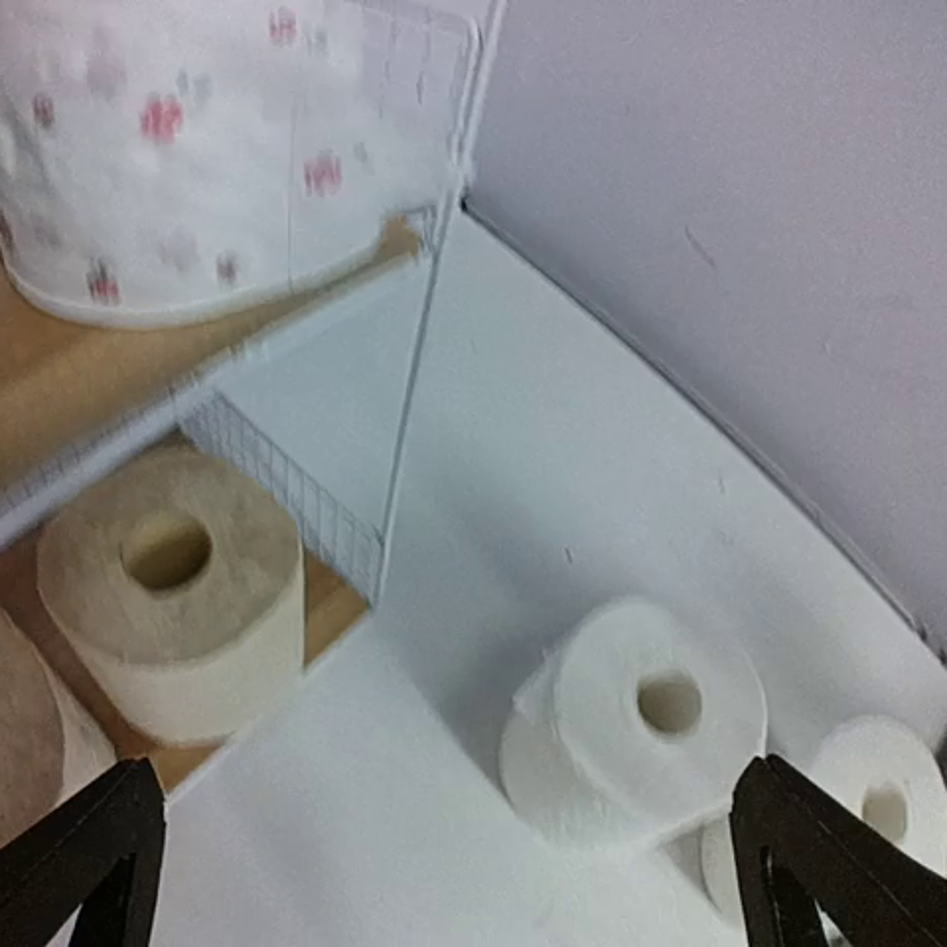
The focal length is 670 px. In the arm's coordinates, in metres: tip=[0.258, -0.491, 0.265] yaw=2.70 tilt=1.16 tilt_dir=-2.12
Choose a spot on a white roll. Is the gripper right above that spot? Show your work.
White roll: pixel (638, 721)
Going straight down, the gripper lands at: (326, 893)
Gap right in the image ≈ 0.122 m
Gap up in the image ≈ 0.071 m
Image right, in the arm's axes = (cos(yaw), sin(yaw)) = (cos(2.70), sin(2.70)) = (-0.904, 0.427)
Image up, in the arm's axes = (-sin(yaw), cos(yaw)) = (-0.427, -0.904)
Move = gap right × image right + gap up × image up = 0.122 × (-0.904, 0.427) + 0.071 × (-0.427, -0.904) = (-0.141, -0.012) m
New position = tip + move = (0.258, -0.491) + (-0.141, -0.012) = (0.117, -0.503) m
Distance to move = √((-0.141)² + (-0.012)²) = 0.142 m
Lined up (within 0.02 m)? 0.142 ≥ 0.02, so no
